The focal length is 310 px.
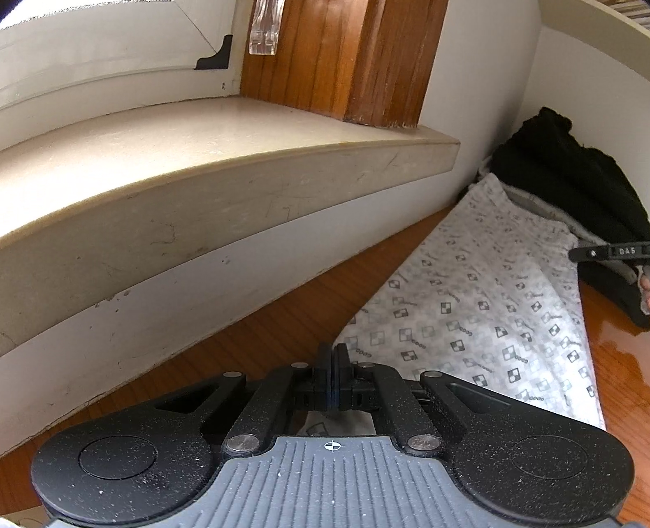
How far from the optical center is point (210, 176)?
77mm

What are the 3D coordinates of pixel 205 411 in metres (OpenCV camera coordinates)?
(-0.031, 0.038, 0.069)

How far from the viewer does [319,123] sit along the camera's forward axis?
0.141 m

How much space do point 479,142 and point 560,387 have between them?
1.244 feet

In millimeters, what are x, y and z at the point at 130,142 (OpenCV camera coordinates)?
(-70, -44, 89)

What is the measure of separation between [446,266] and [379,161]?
155 mm

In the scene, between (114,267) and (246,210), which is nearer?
(114,267)

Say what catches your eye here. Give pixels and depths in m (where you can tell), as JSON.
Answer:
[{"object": "window ledge", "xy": [203, 182]}, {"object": "patterned cloth", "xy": [483, 301], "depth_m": 0.221}]

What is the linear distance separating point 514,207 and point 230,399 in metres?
0.451

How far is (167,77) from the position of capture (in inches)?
6.17

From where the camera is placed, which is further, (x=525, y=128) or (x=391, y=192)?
(x=525, y=128)

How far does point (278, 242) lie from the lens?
0.569 feet

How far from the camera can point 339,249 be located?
0.231 metres

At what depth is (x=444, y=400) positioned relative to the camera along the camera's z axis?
7.4cm

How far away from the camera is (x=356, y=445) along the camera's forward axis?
6.0cm

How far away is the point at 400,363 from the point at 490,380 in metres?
0.063

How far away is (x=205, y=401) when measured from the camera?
0.239 ft
